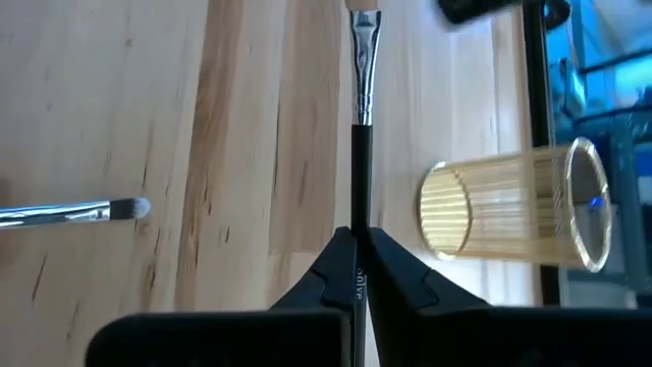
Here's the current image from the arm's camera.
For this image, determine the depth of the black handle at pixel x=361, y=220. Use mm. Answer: About 98 mm from the camera.
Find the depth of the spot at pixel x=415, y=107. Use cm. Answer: I'd estimate 26.8 cm.
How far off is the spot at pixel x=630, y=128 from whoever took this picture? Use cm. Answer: 260.4 cm from the camera.
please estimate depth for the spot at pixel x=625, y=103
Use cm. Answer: Roughly 281.9 cm from the viewpoint.
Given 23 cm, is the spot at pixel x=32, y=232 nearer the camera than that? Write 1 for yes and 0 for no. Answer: 1
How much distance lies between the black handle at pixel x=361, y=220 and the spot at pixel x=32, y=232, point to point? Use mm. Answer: Looks like 116 mm.
